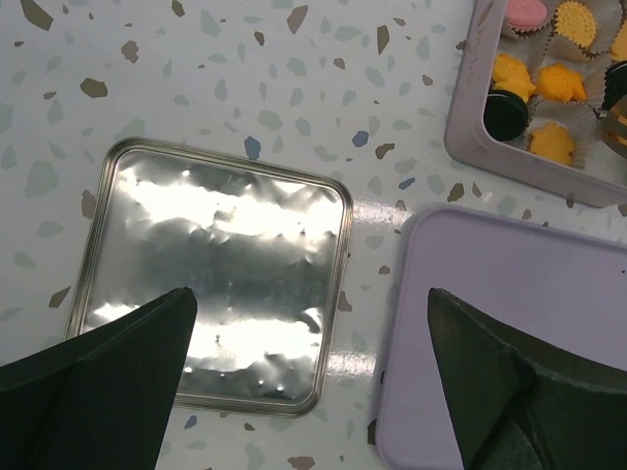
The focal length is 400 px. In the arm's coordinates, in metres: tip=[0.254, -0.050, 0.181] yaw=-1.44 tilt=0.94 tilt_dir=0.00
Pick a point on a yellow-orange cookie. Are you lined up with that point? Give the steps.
Yellow-orange cookie: at (576, 24)
Where the gripper would land if lowered vertically: (279, 278)
Gap right in the image ≈ 0.263 m
Gap up in the image ≈ 0.229 m
Image right, in the arm's axes = (cos(yaw), sin(yaw)) = (cos(-1.44), sin(-1.44)) = (0.130, -0.991)
Image up, in the arm's axes = (-sin(yaw), cos(yaw)) = (0.991, 0.130)
Move = gap right · image right + gap up · image up = 0.263 · (0.130, -0.991) + 0.229 · (0.991, 0.130) = (0.261, -0.231) m
Target = tip + move = (0.254, -0.050) + (0.261, -0.231) = (0.515, -0.281) m
Length of the move = √(0.261² + (-0.231)²) = 0.349 m
Lined up (within 0.02 m)? 0.349 ≥ 0.02, so no
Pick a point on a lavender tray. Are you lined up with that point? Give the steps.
Lavender tray: at (574, 290)
Where the gripper would land if lowered vertically: (279, 278)
Gap right in the image ≈ 0.268 m
Gap up in the image ≈ -0.013 m
Image right, in the arm's axes = (cos(yaw), sin(yaw)) = (cos(-1.44), sin(-1.44)) = (0.130, -0.991)
Image up, in the arm's axes = (-sin(yaw), cos(yaw)) = (0.991, 0.130)
Move = gap right · image right + gap up · image up = 0.268 · (0.130, -0.991) + (-0.013) · (0.991, 0.130) = (0.022, -0.267) m
Target = tip + move = (0.254, -0.050) + (0.022, -0.267) = (0.276, -0.317) m
Length of the move = √(0.022² + (-0.267)²) = 0.268 m
Lined up (within 0.02 m)? 0.268 ≥ 0.02, so no
